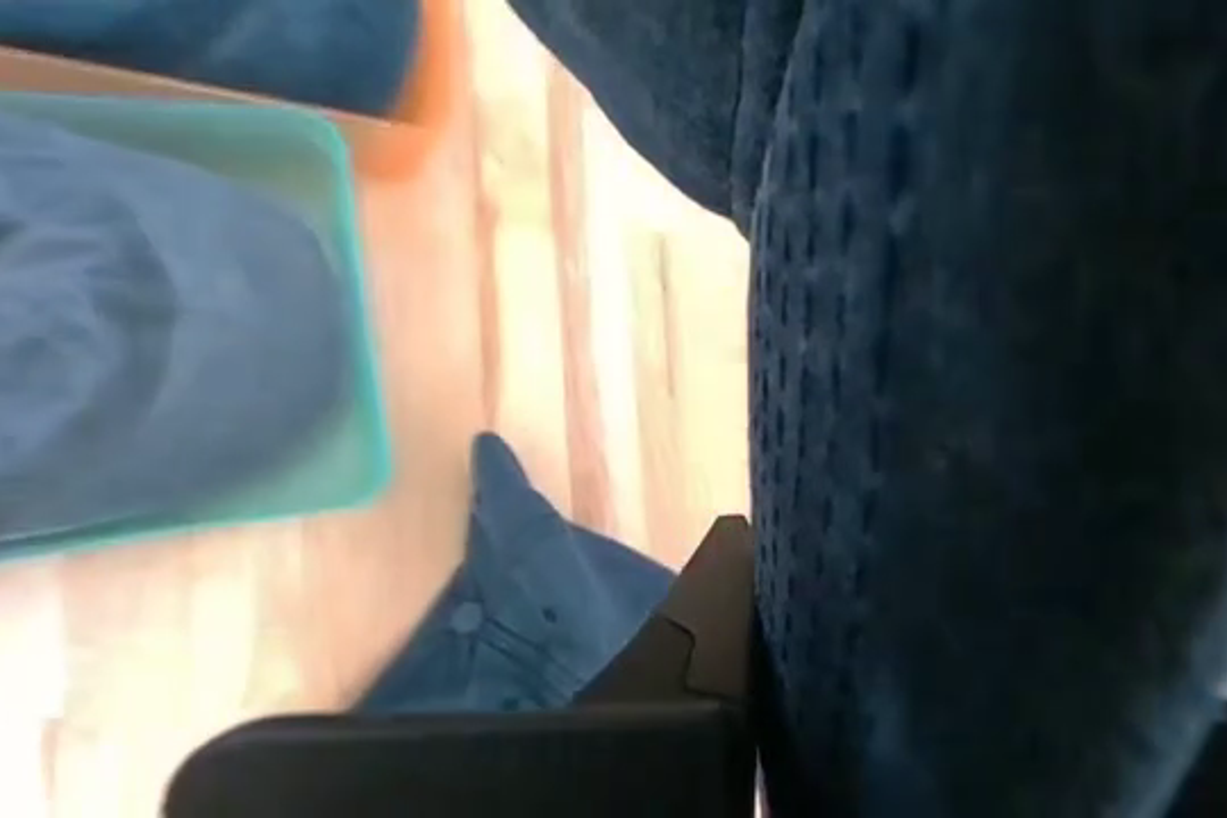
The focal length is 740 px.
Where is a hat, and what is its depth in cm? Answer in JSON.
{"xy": [139, 296], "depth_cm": 27.1}
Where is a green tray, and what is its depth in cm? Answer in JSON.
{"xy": [362, 341], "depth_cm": 34.2}
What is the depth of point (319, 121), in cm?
33.9
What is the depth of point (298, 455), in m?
0.355
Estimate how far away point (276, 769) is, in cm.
3.5
